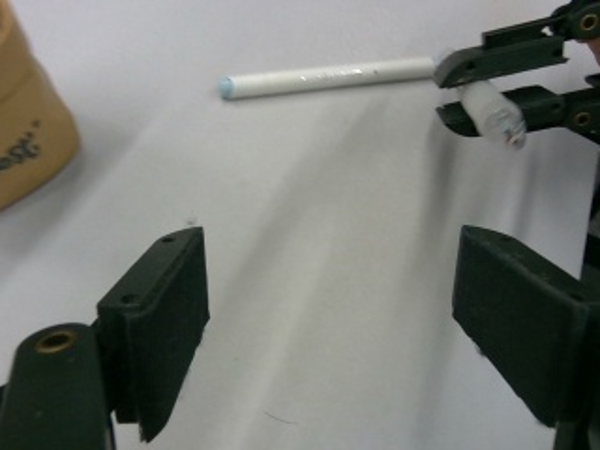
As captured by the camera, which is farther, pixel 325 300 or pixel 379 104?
pixel 379 104

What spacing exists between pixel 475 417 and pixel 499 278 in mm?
132

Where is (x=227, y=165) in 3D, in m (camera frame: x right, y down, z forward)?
(-0.041, -0.033, 0.230)

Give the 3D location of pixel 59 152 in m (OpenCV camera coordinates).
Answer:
(-0.121, -0.036, 0.204)

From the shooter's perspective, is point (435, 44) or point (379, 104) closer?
point (379, 104)

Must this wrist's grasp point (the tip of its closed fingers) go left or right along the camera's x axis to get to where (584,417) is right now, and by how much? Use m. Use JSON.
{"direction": "right", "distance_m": 0.039}

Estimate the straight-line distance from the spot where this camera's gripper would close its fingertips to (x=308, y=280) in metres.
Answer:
0.094

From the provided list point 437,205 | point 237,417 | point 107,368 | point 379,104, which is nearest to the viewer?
point 107,368

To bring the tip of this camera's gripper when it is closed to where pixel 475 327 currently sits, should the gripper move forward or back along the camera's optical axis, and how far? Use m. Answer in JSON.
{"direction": "back", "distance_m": 0.022}

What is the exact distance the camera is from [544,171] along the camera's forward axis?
0.826 feet

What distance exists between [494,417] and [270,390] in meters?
0.102

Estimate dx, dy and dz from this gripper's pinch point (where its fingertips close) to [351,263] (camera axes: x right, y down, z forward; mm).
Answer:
(17, 12, 98)

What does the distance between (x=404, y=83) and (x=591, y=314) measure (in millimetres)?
236

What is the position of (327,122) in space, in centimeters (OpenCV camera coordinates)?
(1.7, -6.3, 25.1)

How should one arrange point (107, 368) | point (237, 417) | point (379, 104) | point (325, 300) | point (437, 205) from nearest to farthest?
1. point (107, 368)
2. point (237, 417)
3. point (325, 300)
4. point (437, 205)
5. point (379, 104)

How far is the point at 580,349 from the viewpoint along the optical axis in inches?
2.59

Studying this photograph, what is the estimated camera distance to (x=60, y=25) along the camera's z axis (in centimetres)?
26.6

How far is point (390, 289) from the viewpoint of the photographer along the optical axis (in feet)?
0.678

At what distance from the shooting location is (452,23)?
12.05 inches

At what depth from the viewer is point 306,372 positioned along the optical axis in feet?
0.606

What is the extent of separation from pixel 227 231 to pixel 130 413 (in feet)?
0.477

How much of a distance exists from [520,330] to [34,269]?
8.09 inches

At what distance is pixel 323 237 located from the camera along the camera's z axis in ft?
0.709

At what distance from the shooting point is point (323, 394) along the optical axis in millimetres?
181

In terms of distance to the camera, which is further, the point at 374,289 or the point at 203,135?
the point at 203,135

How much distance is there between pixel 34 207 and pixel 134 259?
61 millimetres

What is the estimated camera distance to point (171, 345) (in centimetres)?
7.8
